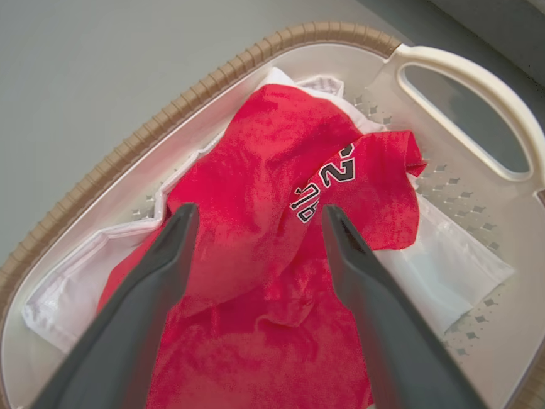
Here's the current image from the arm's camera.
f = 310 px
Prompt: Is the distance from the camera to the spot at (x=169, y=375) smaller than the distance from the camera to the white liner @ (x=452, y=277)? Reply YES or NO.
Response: YES

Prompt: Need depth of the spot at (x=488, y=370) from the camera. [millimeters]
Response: Somewhere near 178 mm.

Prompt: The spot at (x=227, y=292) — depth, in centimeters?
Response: Maybe 17 cm.

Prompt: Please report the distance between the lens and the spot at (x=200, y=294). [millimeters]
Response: Its depth is about 162 mm.

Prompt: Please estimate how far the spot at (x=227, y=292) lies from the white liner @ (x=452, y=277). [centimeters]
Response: That's roughly 17 cm.

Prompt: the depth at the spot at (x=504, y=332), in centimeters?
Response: The camera is 19 cm from the spot at (x=504, y=332).

